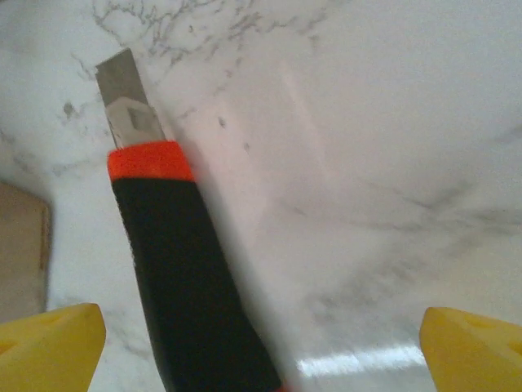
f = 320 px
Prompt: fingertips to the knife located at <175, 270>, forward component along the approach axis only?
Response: ~3.4 centimeters

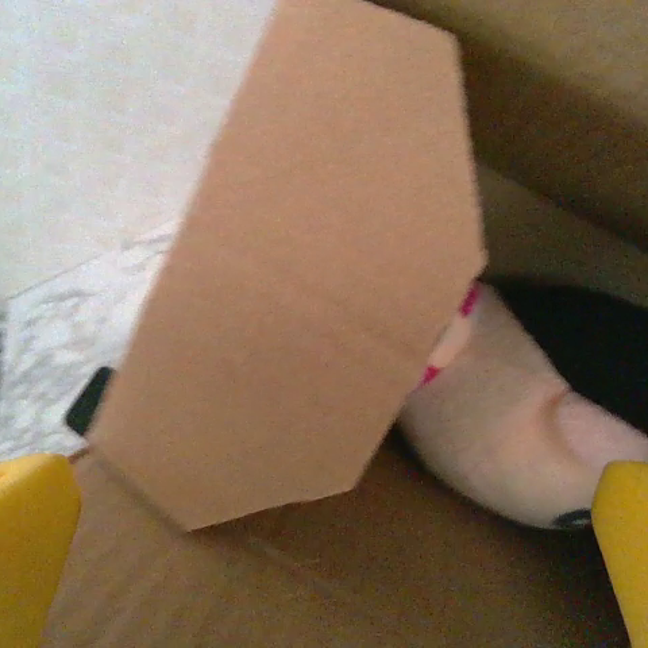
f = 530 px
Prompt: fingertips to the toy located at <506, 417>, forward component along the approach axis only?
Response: ~7.7 centimeters

